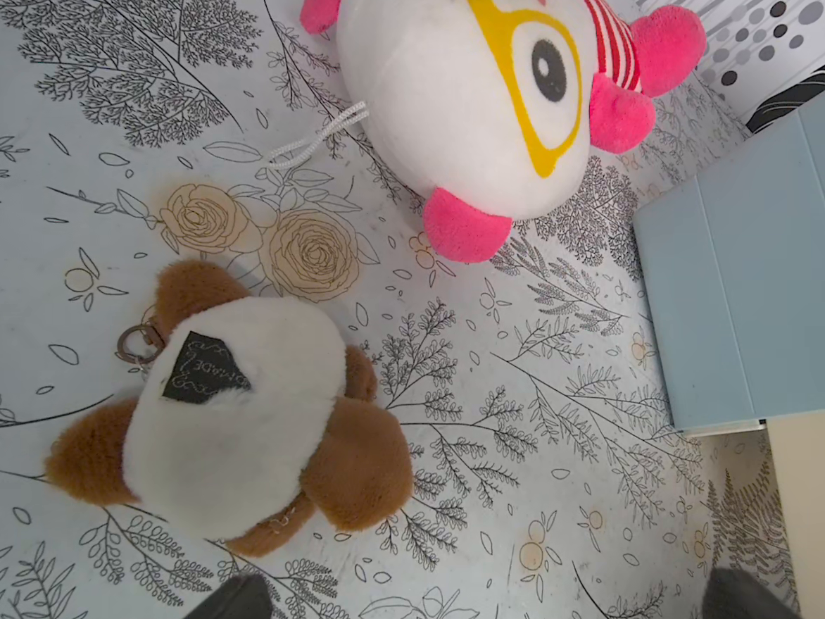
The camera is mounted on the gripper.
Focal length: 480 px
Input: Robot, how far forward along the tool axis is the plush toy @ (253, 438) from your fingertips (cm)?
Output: 4.7 centimetres
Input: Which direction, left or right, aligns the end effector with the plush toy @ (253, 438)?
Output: left
